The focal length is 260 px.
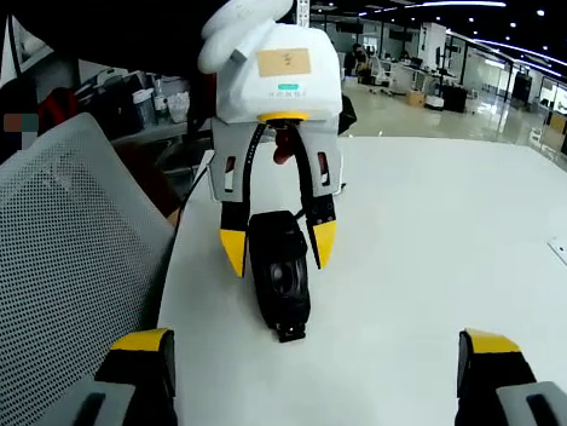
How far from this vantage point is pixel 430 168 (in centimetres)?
45.8

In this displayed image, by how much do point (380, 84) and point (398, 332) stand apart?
528.3 cm

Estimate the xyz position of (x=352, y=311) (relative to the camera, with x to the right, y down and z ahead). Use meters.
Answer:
(0.065, 0.095, 0.227)

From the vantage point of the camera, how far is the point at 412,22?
13.321 ft

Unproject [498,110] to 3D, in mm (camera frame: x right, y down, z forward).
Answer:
(4421, -2184, 3634)

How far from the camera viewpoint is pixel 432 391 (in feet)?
0.49

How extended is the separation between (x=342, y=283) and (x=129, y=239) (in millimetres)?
247

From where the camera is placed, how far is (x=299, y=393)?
0.17 m

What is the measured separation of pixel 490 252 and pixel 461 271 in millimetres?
74

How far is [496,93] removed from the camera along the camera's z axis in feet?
12.06

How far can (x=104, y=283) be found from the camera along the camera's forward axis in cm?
20.8

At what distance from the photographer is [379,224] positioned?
329 millimetres

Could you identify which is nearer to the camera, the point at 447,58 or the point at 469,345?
the point at 469,345

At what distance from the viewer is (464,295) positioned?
221mm

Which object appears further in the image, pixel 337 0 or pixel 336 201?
pixel 337 0

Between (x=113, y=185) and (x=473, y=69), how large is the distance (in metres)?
6.34

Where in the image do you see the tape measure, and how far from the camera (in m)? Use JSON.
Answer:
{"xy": [279, 281], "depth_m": 0.193}

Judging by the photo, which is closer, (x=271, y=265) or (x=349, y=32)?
(x=271, y=265)
